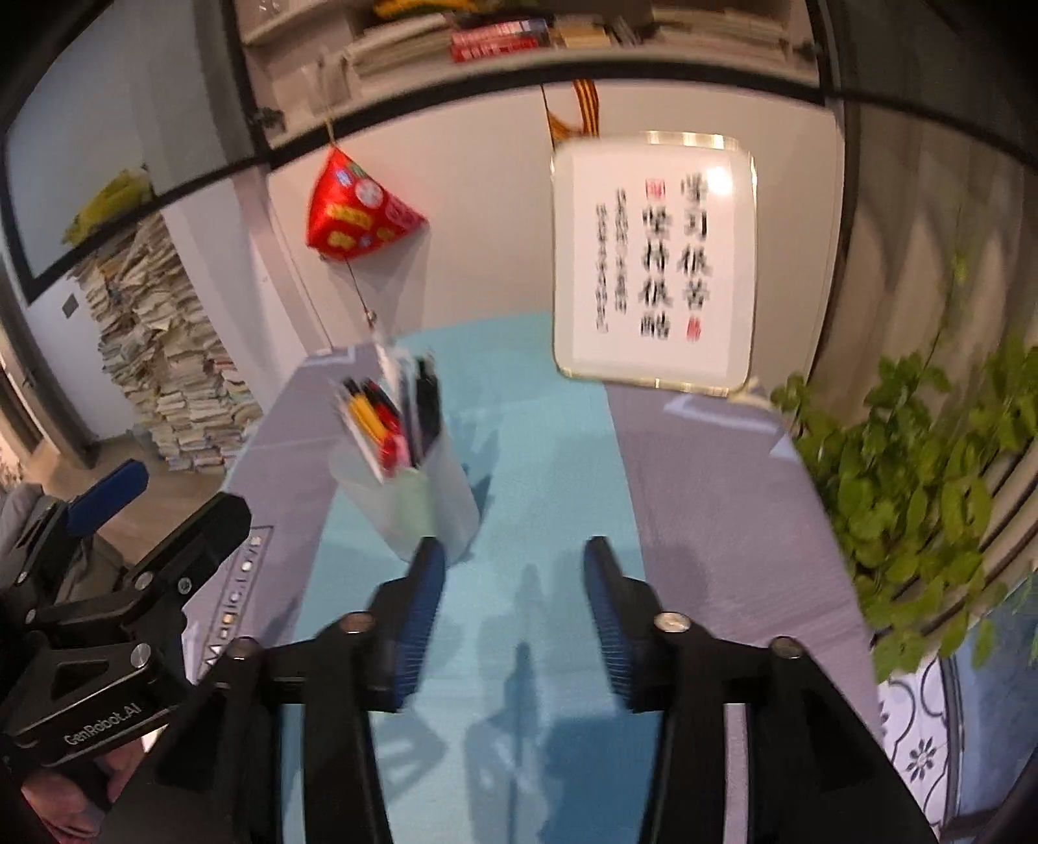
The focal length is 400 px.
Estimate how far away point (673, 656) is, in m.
0.066
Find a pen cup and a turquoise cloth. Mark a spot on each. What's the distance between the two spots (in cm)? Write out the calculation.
Pen cup: pixel (430, 499), depth ≈ 22.7 cm
Turquoise cloth: pixel (513, 743), depth ≈ 17.6 cm
Offset in the image plane ≈ 14.1 cm
Depth offset = 22.7 − 17.6 = 5.1 cm
Total distance = √(offset in the image plane² + depth offset²) = √(14.1² + 5.1²) = 15.0 cm
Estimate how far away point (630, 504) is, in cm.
27.8
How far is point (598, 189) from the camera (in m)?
0.311
